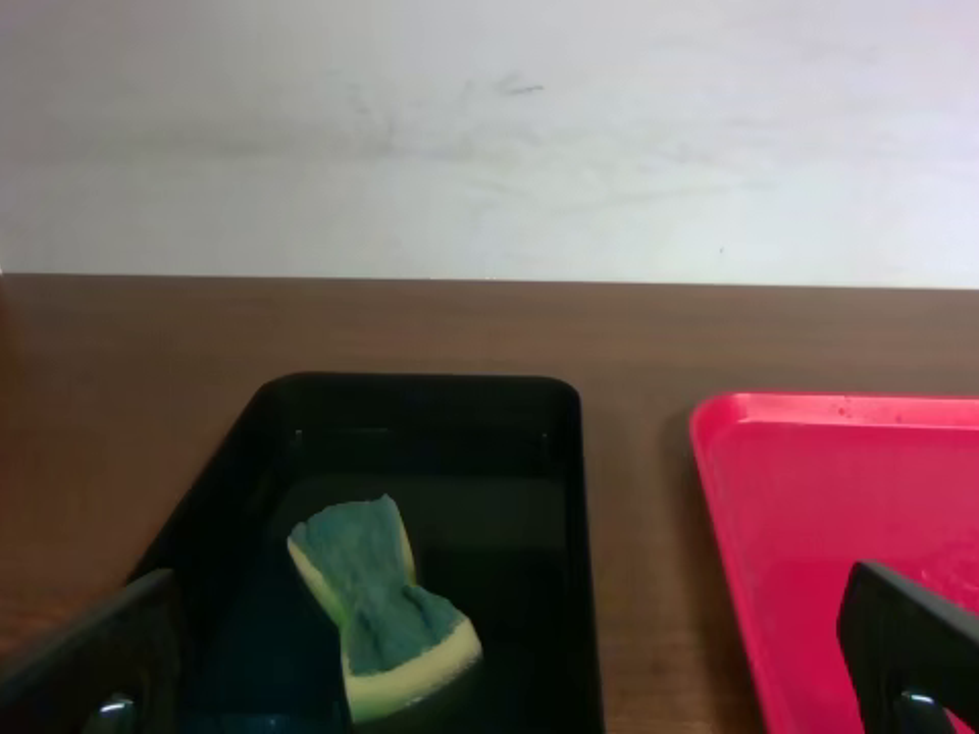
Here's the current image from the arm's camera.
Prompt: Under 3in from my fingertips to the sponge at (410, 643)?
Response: No

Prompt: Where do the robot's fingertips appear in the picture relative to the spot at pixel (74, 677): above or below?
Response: In the picture, the robot's fingertips are above the spot at pixel (74, 677).

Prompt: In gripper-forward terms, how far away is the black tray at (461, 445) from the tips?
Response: Around 265mm forward.

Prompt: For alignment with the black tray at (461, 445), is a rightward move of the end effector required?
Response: No

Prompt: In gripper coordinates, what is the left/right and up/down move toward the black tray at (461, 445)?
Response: It's 34mm left and 144mm down in the gripper's frame.

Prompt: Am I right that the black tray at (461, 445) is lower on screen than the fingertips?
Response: No.

